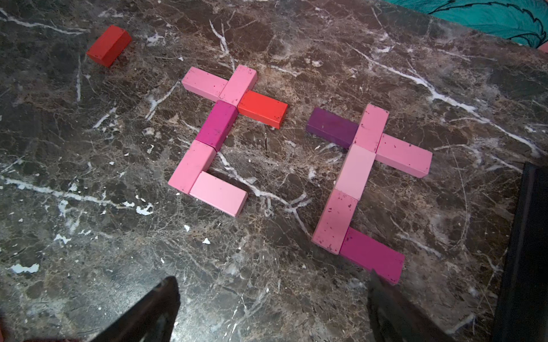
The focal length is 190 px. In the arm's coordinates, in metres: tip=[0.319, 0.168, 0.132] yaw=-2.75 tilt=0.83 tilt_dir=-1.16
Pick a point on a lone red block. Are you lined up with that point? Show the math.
Lone red block: at (109, 44)
Spot straight below the gripper: (274, 269)
Error right in the picture ≈ -0.253 m
Error up in the picture ≈ 0.289 m
Picture right, in the arm's axes = (cos(yaw), sin(yaw)) = (cos(-2.75), sin(-2.75)) = (-0.924, -0.382)
Picture up, in the arm's axes = (-sin(yaw), cos(yaw)) = (0.382, -0.924)
Move = error right × picture right + error up × picture up = -0.253 × (-0.924, -0.382) + 0.289 × (0.382, -0.924) = (0.344, -0.170) m
Goal = tip + move = (0.319, 0.168) + (0.344, -0.170) = (0.663, -0.002) m
Length of the move = √(0.344² + (-0.170)²) = 0.384 m
Lined up (within 0.02 m)? 0.384 ≥ 0.02, so no
